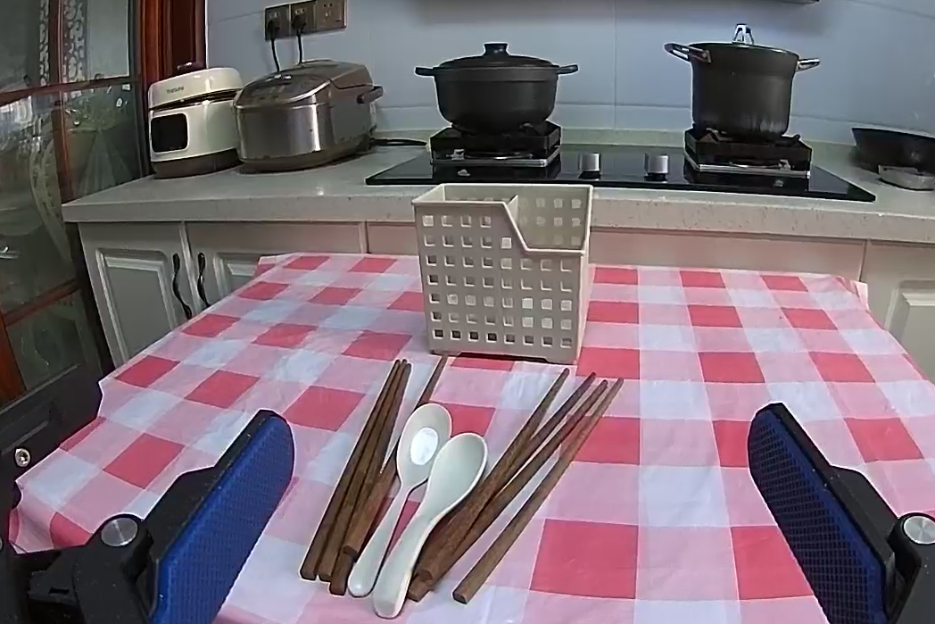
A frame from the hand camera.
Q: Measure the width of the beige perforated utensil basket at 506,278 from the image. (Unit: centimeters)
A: 14.8 centimeters
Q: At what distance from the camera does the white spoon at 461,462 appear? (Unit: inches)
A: 13.4 inches
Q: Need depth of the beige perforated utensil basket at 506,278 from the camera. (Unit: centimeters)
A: 47.1 centimeters
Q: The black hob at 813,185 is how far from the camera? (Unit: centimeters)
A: 79.5 centimeters
